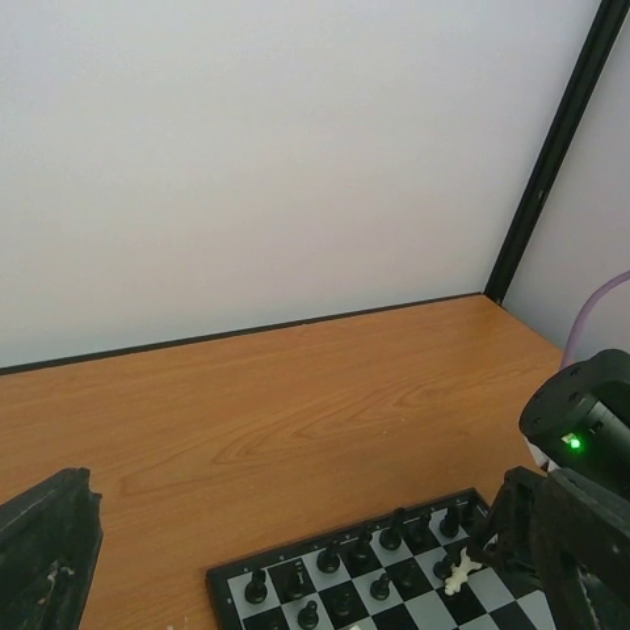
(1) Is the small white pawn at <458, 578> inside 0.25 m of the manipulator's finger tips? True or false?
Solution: false
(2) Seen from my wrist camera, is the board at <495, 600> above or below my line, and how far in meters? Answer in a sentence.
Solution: In the end effector frame, the vertical misalignment between the approach axis and the board at <495, 600> is 0.322 m down.
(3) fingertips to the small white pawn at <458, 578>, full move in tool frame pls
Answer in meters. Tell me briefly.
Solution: Go 0.120 m right, 0.305 m down and 0.224 m forward.
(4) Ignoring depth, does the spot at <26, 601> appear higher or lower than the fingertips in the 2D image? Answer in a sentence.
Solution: In the 2D image, the spot at <26, 601> appears lower than the fingertips.
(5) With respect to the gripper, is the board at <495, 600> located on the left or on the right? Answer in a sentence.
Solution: In this image, the board at <495, 600> sits on the gripper's right.
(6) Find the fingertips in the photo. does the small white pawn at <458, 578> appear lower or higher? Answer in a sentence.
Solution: The small white pawn at <458, 578> is lower in the photo.
